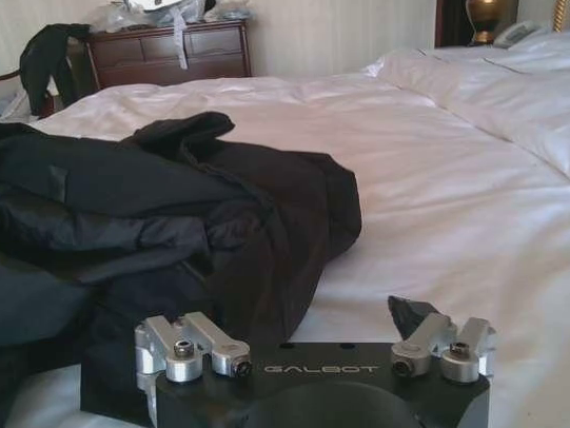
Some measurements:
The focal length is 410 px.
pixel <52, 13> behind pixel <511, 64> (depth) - 233.5 centimeters
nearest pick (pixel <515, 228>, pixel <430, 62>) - pixel <515, 228>
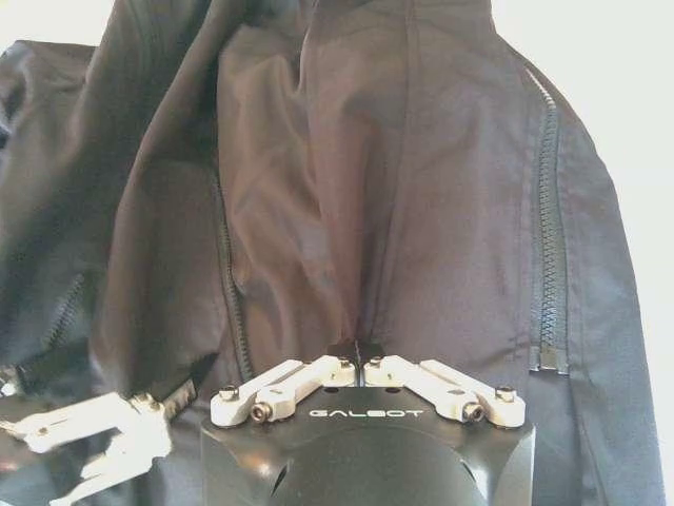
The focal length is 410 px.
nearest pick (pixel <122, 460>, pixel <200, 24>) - pixel <122, 460>
